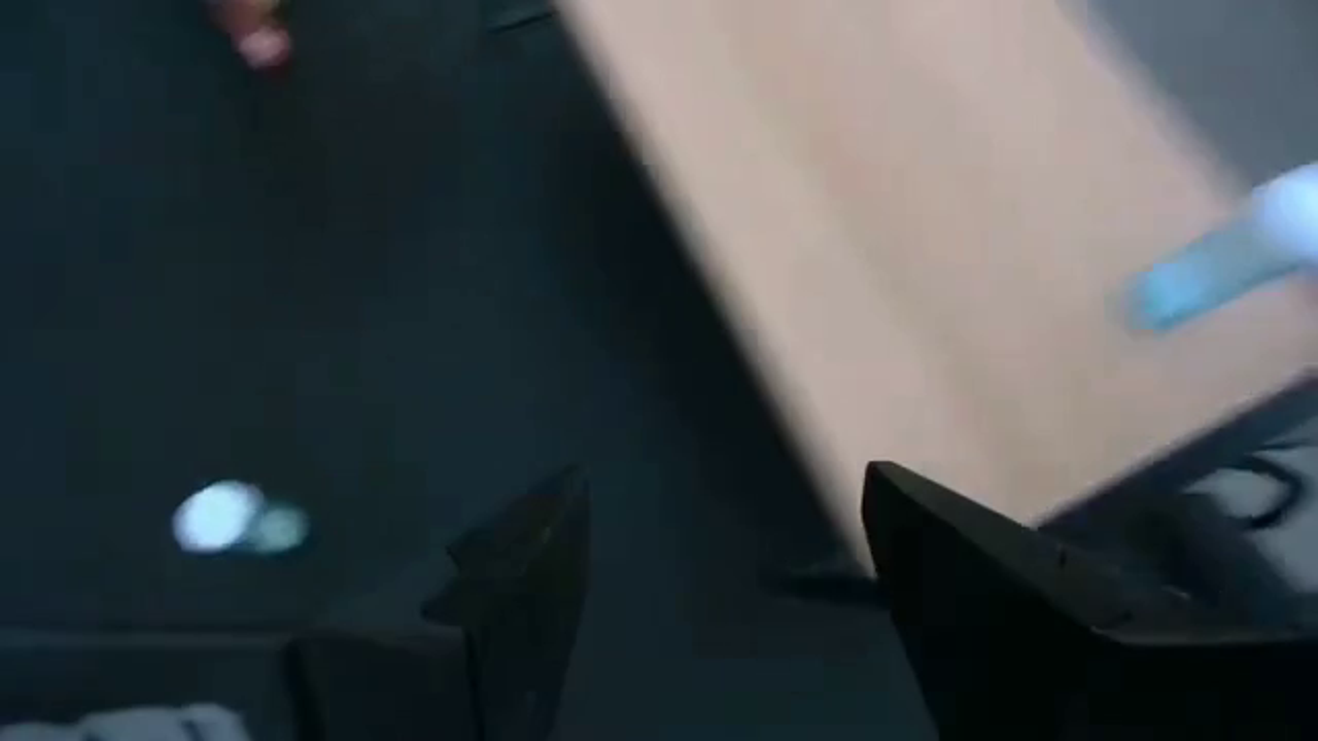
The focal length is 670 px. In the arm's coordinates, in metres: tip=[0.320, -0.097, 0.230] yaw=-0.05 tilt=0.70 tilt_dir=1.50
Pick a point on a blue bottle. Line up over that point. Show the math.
Blue bottle: pixel (1226, 256)
Where the gripper would land: (671, 571)
Gap right in the picture ≈ 0.166 m
Gap up in the picture ≈ 0.086 m
Picture right, in the arm's axes = (cos(yaw), sin(yaw)) = (cos(-0.05), sin(-0.05)) = (0.999, -0.050)
Picture up, in the arm's axes = (-sin(yaw), cos(yaw)) = (0.050, 0.999)
Move = gap right × picture right + gap up × picture up = 0.166 × (0.999, -0.050) + 0.086 × (0.050, 0.999) = (0.170, 0.078) m
Goal = tip + move = (0.320, -0.097) + (0.170, 0.078) = (0.490, -0.019) m
Distance to move = √(0.170² + 0.078²) = 0.187 m
Lined up before the move (within 0.02 m)? 0.187 ≥ 0.02, so no
